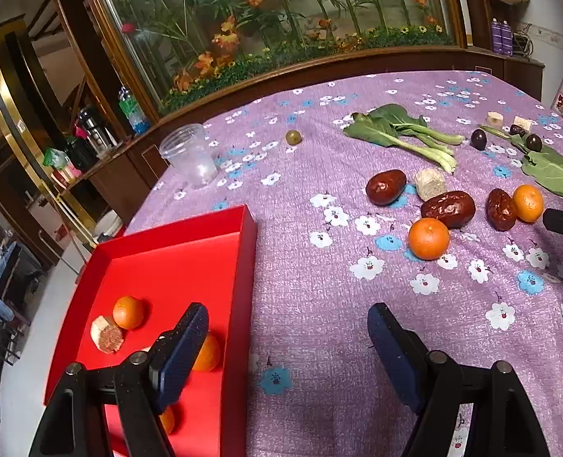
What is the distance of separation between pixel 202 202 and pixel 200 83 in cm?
113.3

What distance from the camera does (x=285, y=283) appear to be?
20.4cm

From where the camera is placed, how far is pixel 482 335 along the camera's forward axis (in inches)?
4.52

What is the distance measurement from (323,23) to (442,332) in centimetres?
137.3

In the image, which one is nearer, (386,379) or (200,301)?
(386,379)

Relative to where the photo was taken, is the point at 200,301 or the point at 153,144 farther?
the point at 153,144

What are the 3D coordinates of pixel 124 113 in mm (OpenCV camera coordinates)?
(-908, -672, 1129)

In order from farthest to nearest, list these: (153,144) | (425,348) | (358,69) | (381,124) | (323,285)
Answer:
1. (153,144)
2. (358,69)
3. (381,124)
4. (323,285)
5. (425,348)

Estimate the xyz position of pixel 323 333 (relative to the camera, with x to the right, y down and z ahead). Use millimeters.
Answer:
(29, 73, 162)

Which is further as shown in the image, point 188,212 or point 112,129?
point 112,129

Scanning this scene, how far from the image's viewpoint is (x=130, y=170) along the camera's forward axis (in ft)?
4.140

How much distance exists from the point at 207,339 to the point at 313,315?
0.257 ft

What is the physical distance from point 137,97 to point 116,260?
1.272 m

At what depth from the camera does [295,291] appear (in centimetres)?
19.6

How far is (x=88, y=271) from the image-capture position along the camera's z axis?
10.05 inches

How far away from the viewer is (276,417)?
12.8 centimetres

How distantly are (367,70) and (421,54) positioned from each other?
330 mm

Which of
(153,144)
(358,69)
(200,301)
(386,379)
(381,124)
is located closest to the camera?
(386,379)

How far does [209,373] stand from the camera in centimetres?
16.1

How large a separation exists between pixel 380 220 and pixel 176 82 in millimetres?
1413

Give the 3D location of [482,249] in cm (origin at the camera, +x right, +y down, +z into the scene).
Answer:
(16.1, 1.5, 15.3)

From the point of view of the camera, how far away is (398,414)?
105 millimetres

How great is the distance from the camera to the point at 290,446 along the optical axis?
11.1 centimetres
